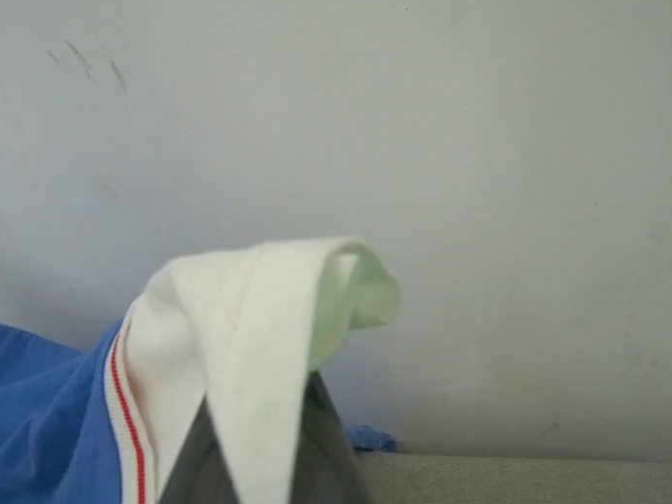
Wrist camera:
Along the camera's viewing axis, the scuffed pale wall at pixel (525, 121) is 0.22 m out.
The estimated depth of the point at (267, 2) from the camera is 0.20 m.
The depth at the point at (341, 183) is 0.25 m.
A string stretched from the scuffed pale wall at pixel (525, 121) to the point at (71, 62) would measure 0.21 m.
